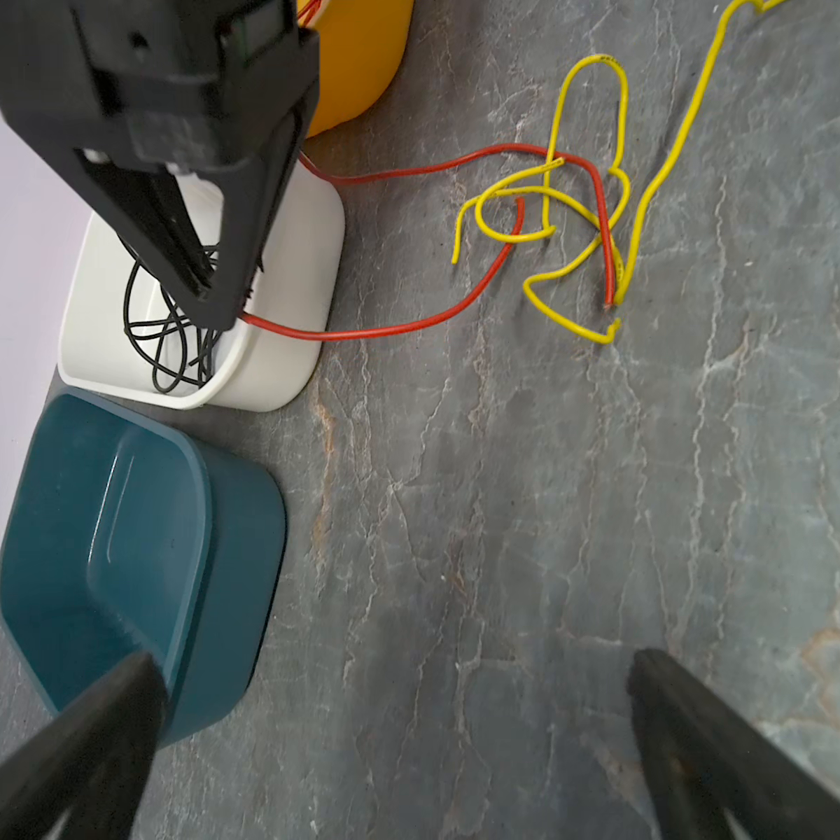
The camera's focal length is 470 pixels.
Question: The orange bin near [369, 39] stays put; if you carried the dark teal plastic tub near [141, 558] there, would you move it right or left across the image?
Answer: Right

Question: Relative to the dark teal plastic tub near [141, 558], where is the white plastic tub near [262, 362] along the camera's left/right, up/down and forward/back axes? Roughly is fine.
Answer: Right by 5 inches, up by 5 inches, back by 4 inches

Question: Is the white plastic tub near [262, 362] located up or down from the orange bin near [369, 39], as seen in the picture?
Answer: Down

